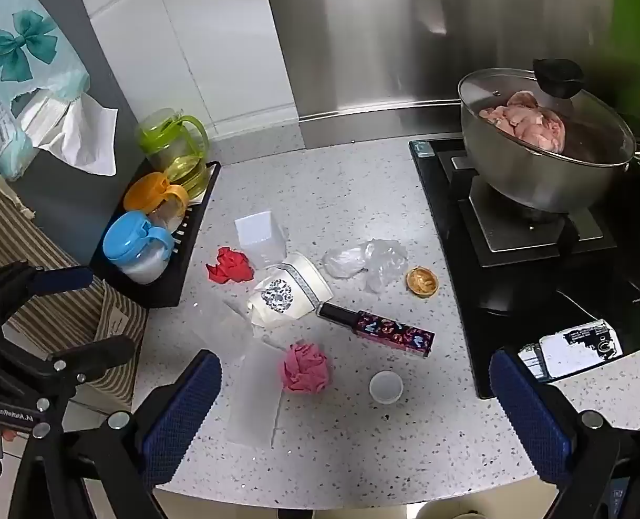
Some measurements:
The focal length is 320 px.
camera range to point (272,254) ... 38.7 cm
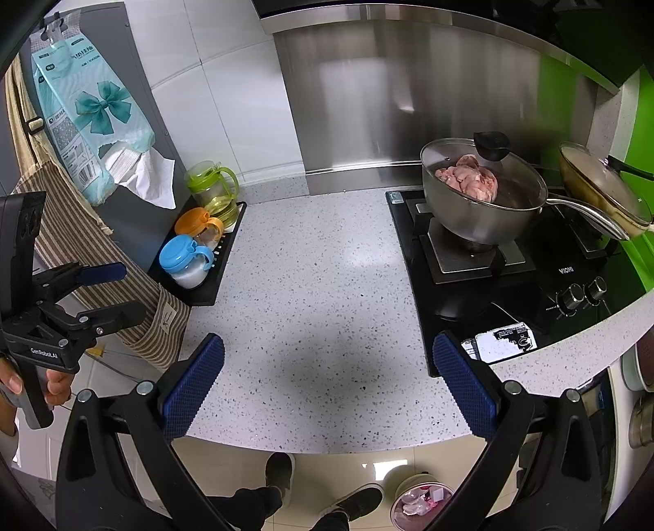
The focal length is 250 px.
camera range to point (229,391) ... 32.4 cm
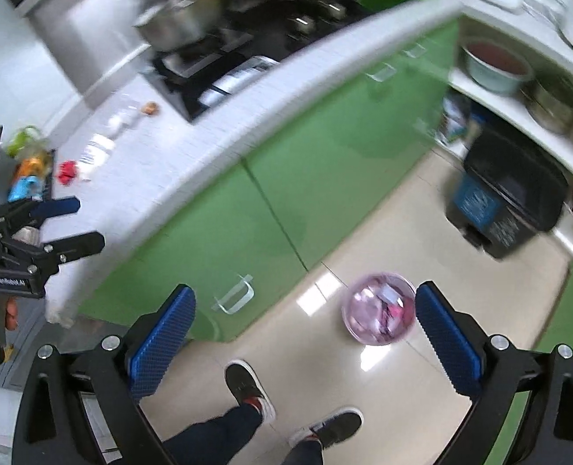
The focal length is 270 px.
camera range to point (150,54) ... 58.1 cm
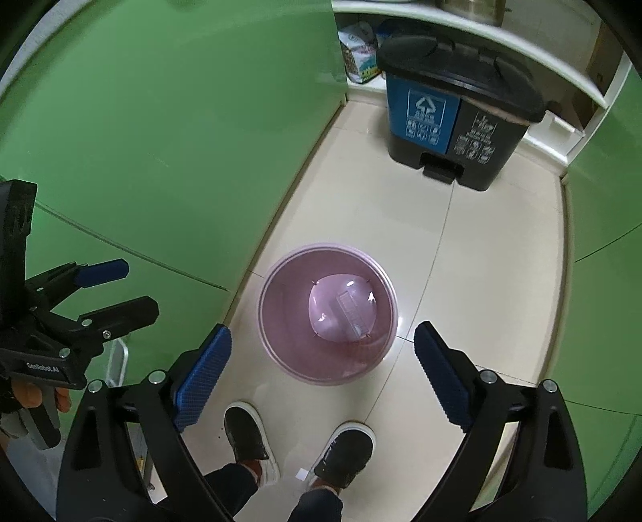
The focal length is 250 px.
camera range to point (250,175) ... 52.7 cm
